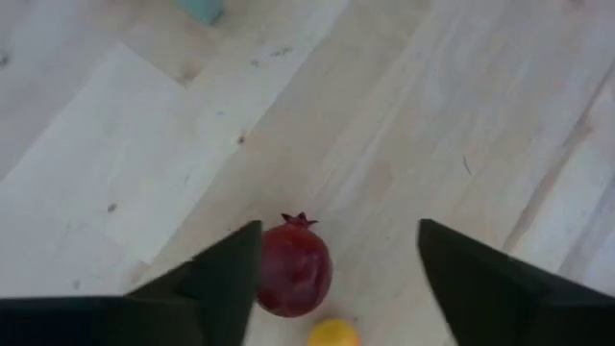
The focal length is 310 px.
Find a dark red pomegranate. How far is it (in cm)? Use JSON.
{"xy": [295, 260], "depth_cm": 15.4}
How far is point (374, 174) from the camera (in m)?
0.21
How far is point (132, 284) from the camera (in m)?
0.18
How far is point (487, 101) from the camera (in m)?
0.22
